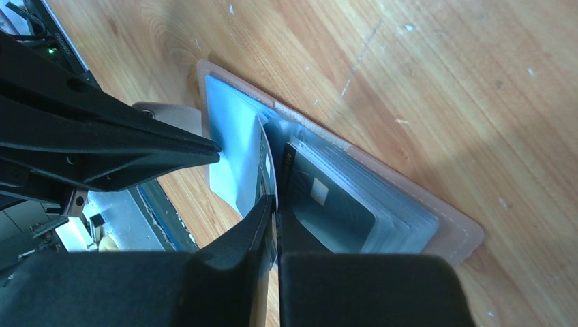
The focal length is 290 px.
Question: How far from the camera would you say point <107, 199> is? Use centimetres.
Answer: 57.3 centimeters

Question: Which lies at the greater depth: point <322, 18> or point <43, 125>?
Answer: point <43, 125>

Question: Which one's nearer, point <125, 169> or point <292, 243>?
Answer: point <292, 243>

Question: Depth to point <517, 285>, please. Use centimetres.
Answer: 10.1 centimeters

